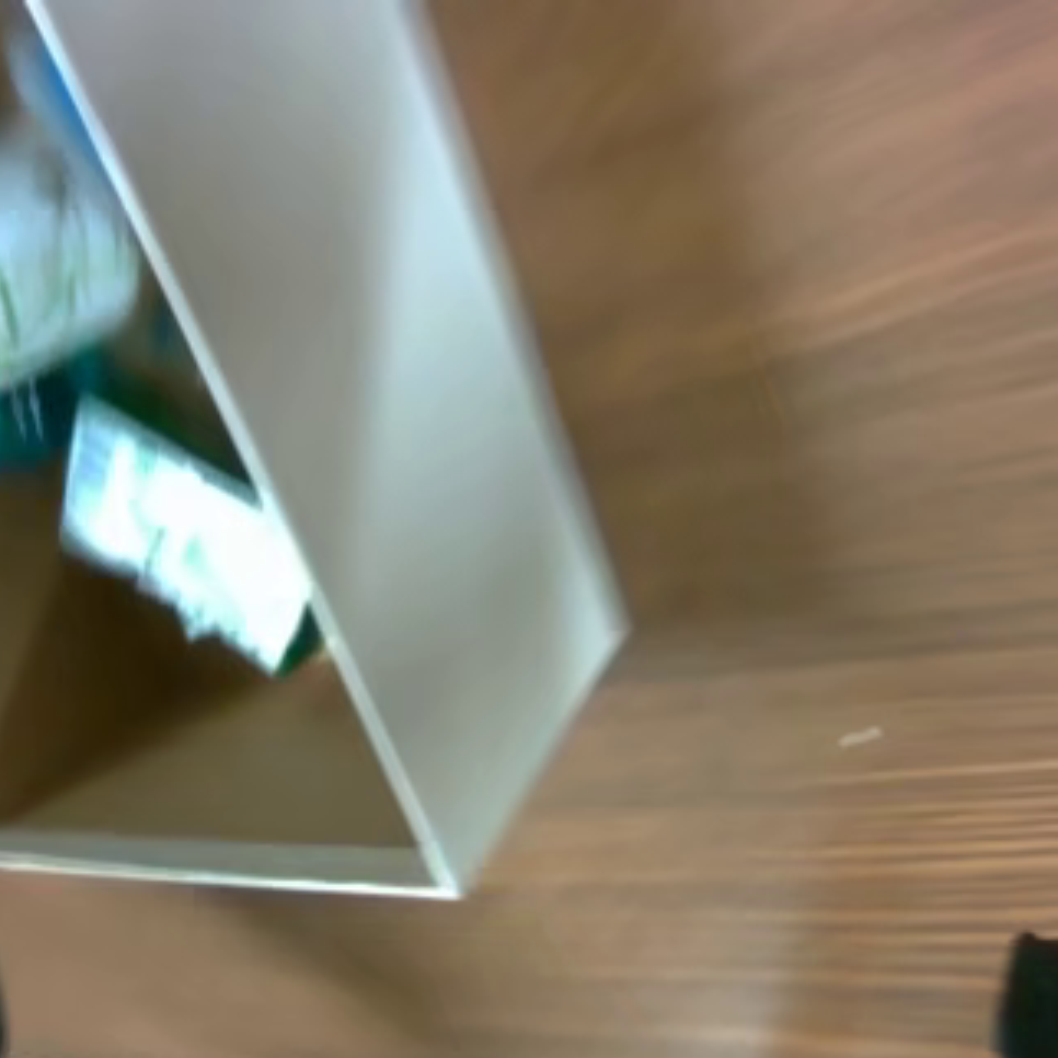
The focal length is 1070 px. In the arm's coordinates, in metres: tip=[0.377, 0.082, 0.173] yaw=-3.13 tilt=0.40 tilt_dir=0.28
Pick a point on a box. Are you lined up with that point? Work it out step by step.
Box: at (87, 750)
Going straight down, the gripper lands at: (837, 362)
Error right in the picture: about -0.218 m
Error up in the picture: about -0.148 m
Picture right, in the arm's axes = (cos(yaw), sin(yaw)) = (cos(-3.13), sin(-3.13)) = (-1.000, -0.012)
Picture up, in the arm's axes = (-sin(yaw), cos(yaw)) = (0.012, -1.000)
Move = error right * picture right + error up * picture up = -0.218 * (-1.000, -0.012) + (-0.148) * (0.012, -1.000) = (0.216, 0.151) m
Target = tip + move = (0.377, 0.082) + (0.216, 0.151) = (0.593, 0.233) m
Length of the move = sqrt(0.216^2 + 0.151^2) = 0.264 m
Lined up (within 0.02 m)? 0.264 >= 0.02, so no
